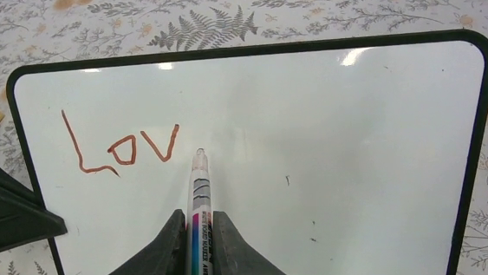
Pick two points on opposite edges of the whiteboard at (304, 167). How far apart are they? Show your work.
Physical span ≈ 29.8 cm
Edge pixels: (36, 186), (477, 155)
Span in the image = √((477 - 36)² + (186 - 155)²) = 442 px
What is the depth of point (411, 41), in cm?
20.4
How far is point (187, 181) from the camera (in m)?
0.261
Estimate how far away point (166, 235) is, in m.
0.115
